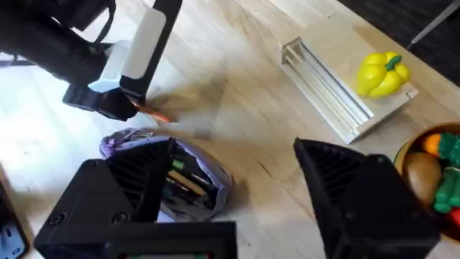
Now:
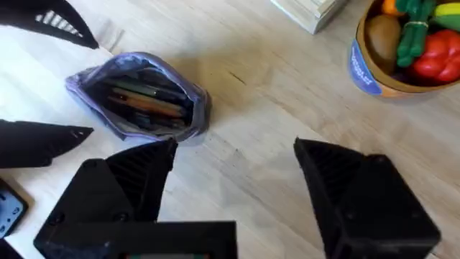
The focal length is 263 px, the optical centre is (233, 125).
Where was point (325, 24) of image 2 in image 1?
[361, 137]
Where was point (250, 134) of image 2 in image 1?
[267, 232]
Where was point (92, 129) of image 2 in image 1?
hidden
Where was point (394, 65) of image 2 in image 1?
[430, 208]
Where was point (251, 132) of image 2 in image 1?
[269, 229]
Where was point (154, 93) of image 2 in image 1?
[182, 168]
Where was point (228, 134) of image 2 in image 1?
[245, 225]
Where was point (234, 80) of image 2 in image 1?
[262, 171]
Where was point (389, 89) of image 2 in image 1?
hidden
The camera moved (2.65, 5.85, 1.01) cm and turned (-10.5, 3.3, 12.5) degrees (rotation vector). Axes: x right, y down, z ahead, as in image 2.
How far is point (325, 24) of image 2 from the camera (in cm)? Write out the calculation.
In image 1: (361, 137)
Lens distortion: small
Without the rotation = (361, 137) rotated by (10.5, -3.3, -12.5) degrees = (339, 63)
Disparity in y = 63 - 24 = 39 px
Pixels from centre = 63 - 125 = -62 px
Depth = (focal length × move down - pixels from centre × move ahead) / disparity = (263 × 5.85 - (-62) × 1.01) / 39 = (1538.55 - (-62.62)) / 39 = 1601.17 / 39 = 41.1 cm
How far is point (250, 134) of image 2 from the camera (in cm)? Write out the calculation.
In image 1: (267, 232)
Lens distortion: small
Without the rotation = (267, 232) rotated by (10.5, -3.3, -12.5) degrees = (266, 171)
Disparity in y = 171 - 134 = 37 px
Pixels from centre = 171 - 125 = 46 px
Depth = (focal length × move down - pixels from centre × move ahead) / disparity = (263 × 5.85 - 46 × 1.01) / 37 = (1538.55 - 46.46) / 37 = 1492.09 / 37 = 40.3 cm
